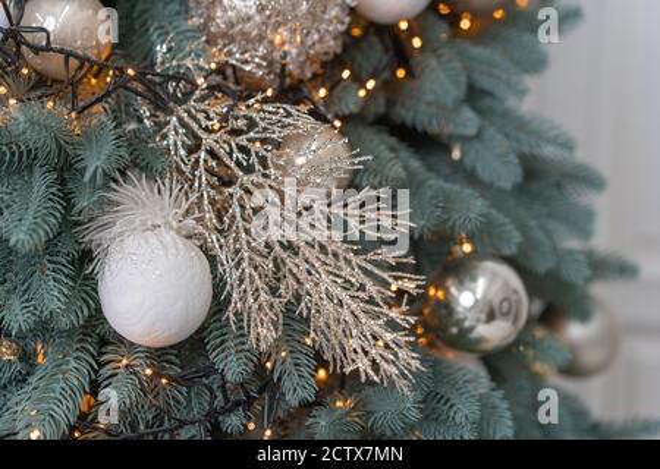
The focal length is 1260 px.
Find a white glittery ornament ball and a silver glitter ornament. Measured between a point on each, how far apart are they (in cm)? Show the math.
White glittery ornament ball: pixel (150, 263), depth: about 85.9 cm
Silver glitter ornament: pixel (477, 305), depth: about 102.8 cm
Difference across the image: about 24.6 cm
Depth difference = 102.8 - 85.9 = 16.9 cm
Total distance = sqrt(difference across the image^2 + depth difference^2) = sqrt(24.6^2 + 16.9^2) = 29.8 cm
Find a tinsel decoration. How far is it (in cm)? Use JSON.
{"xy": [299, 260], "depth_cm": 89.1}
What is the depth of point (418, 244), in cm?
107.5
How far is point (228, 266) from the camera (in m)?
0.894
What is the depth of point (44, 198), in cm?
86.5
